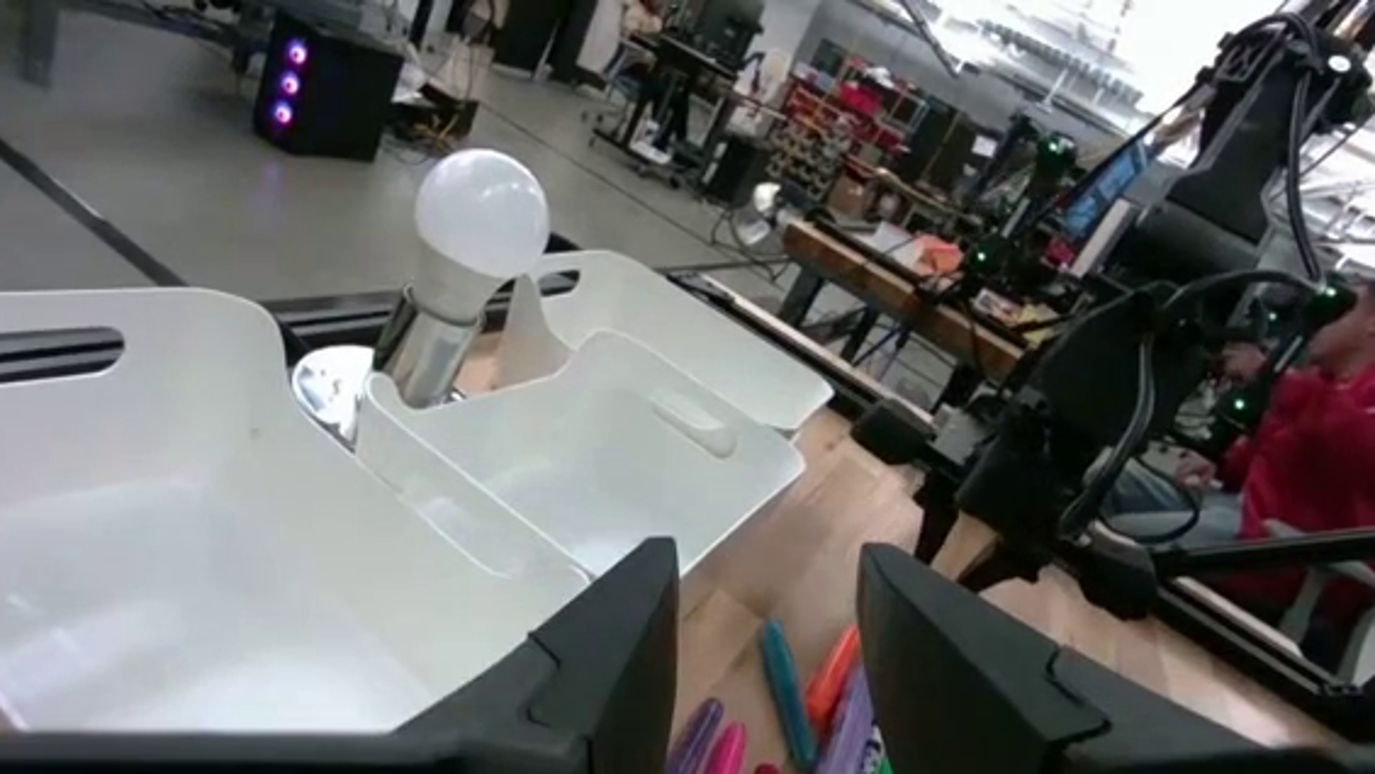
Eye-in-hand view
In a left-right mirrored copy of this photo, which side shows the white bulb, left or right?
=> Right
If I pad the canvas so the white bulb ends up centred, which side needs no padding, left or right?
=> Right
